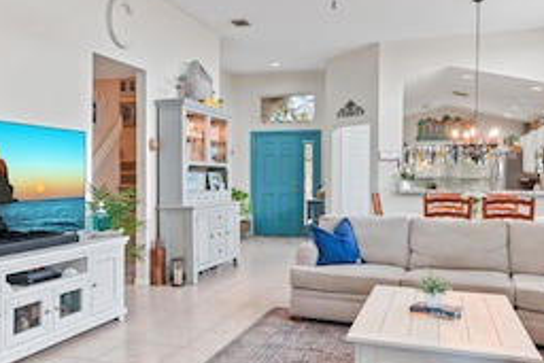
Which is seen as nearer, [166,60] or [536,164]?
[166,60]

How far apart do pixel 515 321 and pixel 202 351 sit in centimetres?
185

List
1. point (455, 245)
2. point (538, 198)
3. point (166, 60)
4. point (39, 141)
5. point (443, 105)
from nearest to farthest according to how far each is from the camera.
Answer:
point (39, 141) → point (455, 245) → point (166, 60) → point (538, 198) → point (443, 105)

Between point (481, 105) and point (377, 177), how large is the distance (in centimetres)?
474

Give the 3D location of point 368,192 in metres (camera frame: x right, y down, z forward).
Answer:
(1.35, 0.14, 7.88)

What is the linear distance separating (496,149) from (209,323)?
5.84 m

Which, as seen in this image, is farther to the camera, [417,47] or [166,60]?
[417,47]

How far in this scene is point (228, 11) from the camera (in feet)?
19.8

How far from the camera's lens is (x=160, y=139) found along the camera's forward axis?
5.60m

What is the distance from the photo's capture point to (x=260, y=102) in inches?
382

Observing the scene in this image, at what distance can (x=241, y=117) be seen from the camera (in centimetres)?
977

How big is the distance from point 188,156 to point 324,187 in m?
3.75

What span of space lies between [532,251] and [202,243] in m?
3.10

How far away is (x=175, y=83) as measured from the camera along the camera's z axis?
5901mm

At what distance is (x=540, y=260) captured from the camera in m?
4.32

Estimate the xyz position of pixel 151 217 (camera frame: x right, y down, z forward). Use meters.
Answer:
(-1.23, 0.36, 5.56)

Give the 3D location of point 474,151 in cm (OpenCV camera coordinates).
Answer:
(285, -43, 795)

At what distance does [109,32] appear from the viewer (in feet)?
15.4

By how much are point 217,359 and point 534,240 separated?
2.63 m

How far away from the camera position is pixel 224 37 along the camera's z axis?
7145 mm

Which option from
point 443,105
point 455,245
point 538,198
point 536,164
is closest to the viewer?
point 455,245

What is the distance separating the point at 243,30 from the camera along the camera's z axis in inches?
268

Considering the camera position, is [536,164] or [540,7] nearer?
[540,7]
